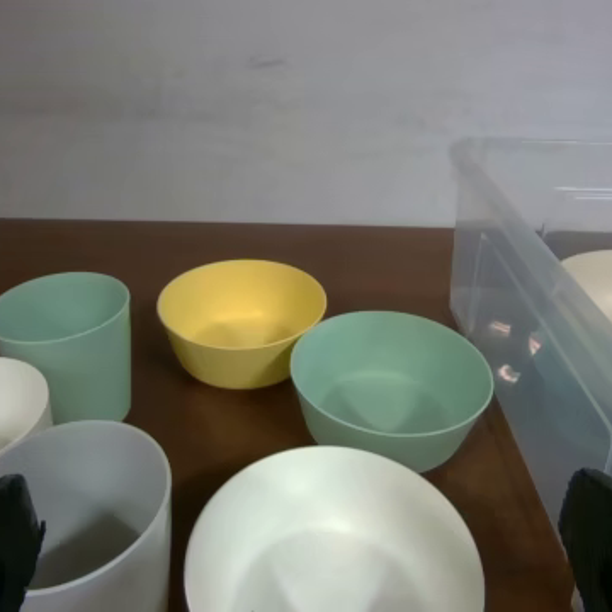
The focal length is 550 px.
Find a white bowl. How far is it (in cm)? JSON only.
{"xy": [328, 534], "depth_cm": 27.4}
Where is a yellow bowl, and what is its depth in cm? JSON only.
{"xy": [242, 305], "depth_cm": 44.7}
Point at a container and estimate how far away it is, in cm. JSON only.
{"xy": [597, 417], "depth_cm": 23.3}
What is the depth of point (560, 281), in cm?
26.8
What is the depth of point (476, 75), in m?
0.54
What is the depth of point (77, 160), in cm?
59.6
